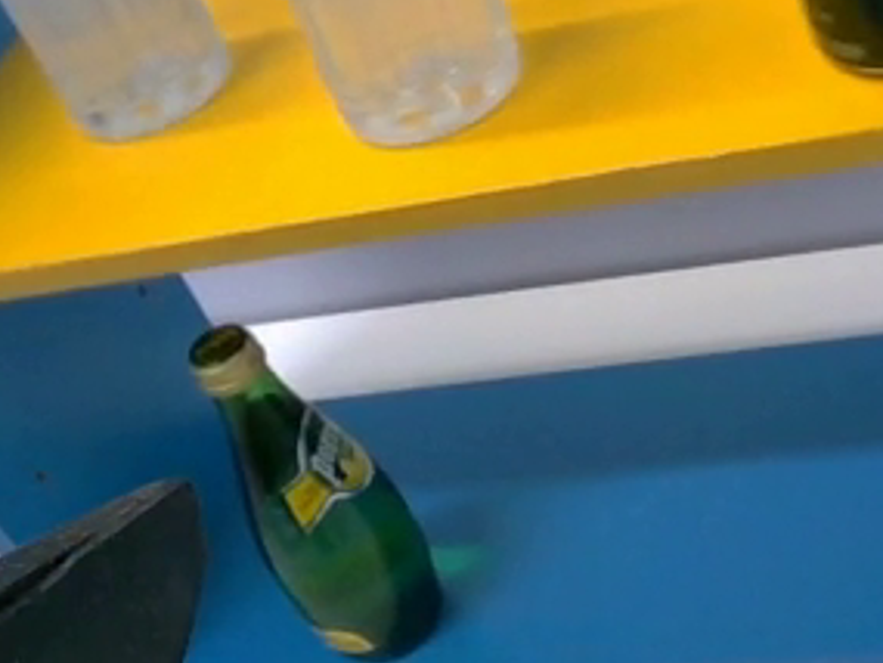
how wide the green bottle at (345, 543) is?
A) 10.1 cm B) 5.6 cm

B

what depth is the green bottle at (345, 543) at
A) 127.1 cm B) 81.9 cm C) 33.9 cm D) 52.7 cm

D

